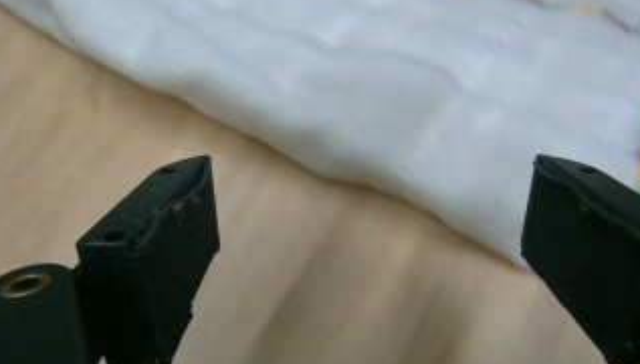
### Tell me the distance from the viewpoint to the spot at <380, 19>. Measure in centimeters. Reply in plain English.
The camera is 17.5 cm from the spot at <380, 19>.

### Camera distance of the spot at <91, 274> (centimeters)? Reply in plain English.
Depth: 6.9 cm.

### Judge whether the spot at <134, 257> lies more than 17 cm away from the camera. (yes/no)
No.

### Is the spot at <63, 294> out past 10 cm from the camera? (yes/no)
No.

